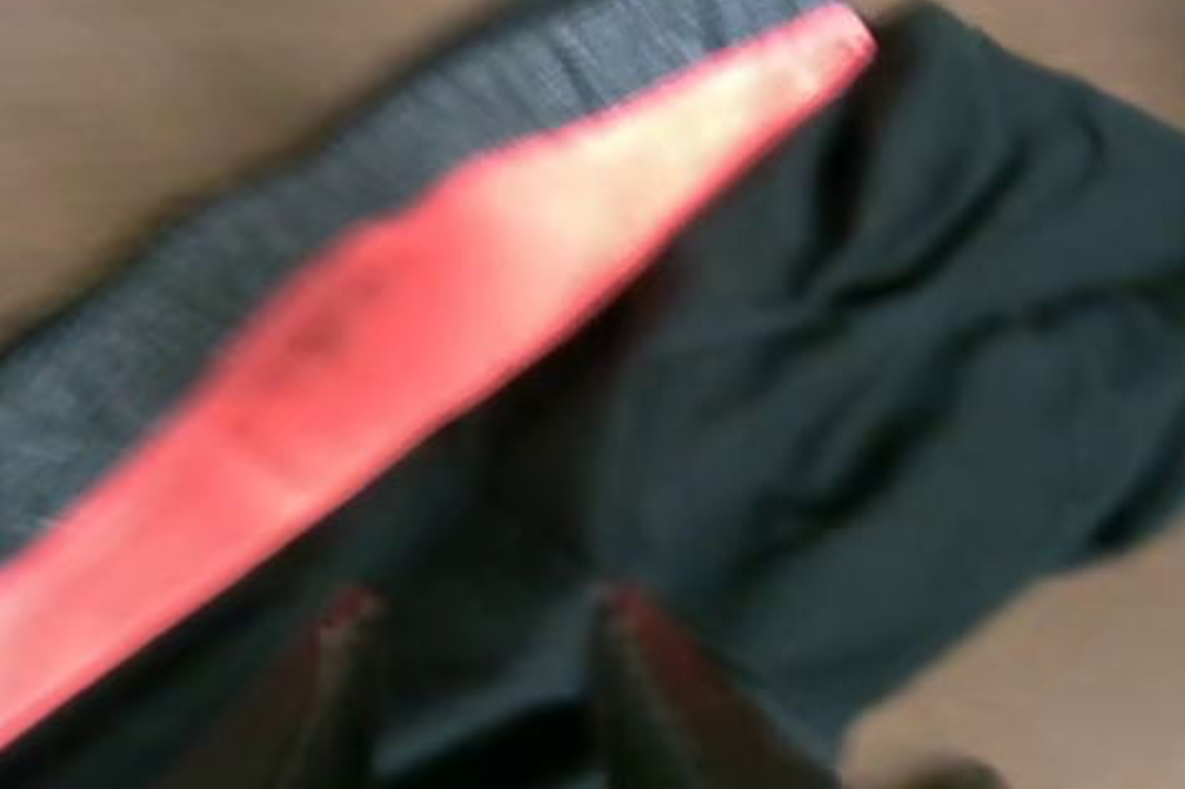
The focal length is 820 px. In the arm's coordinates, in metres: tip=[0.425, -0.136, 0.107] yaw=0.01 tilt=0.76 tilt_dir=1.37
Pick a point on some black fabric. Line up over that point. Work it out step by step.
Black fabric: pixel (923, 379)
Where the gripper would land: (390, 598)
Error right in the image ~ 0.158 m
Error up in the image ~ 0.063 m
Image right, in the arm's axes = (cos(yaw), sin(yaw)) = (cos(0.01), sin(0.01)) = (1.000, 0.010)
Image up, in the arm's axes = (-sin(yaw), cos(yaw)) = (-0.010, 1.000)
Move = error right * image right + error up * image up = 0.158 * (1.000, 0.010) + 0.063 * (-0.010, 1.000) = (0.157, 0.065) m
New position = tip + move = (0.425, -0.136) + (0.157, 0.065) = (0.582, -0.071) m
Length of the move = sqrt(0.157**2 + 0.065**2) = 0.170 m
Lined up before the move (within 0.02 m)? 0.170 >= 0.02, so no
